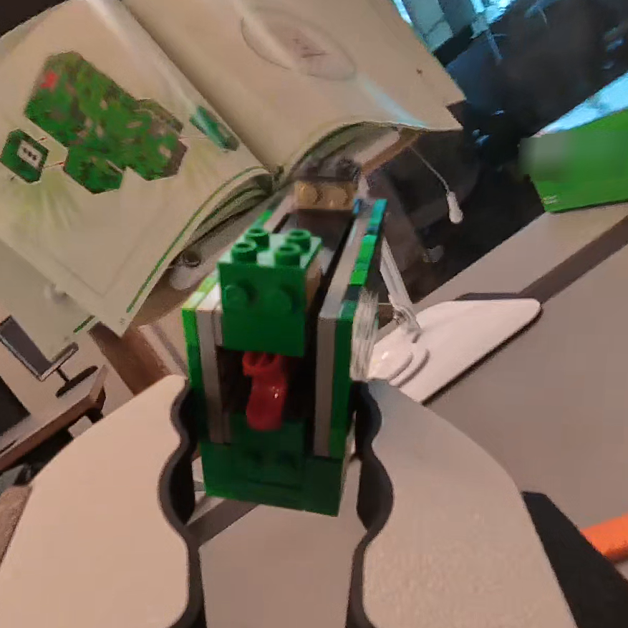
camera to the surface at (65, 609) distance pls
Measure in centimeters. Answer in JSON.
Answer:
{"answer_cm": 6.4}
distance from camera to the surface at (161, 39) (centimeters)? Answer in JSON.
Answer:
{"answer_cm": 43.6}
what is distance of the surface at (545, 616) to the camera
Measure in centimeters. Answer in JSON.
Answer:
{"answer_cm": 6.9}
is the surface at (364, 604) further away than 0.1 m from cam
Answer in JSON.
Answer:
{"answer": false}
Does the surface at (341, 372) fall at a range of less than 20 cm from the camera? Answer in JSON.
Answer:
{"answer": true}
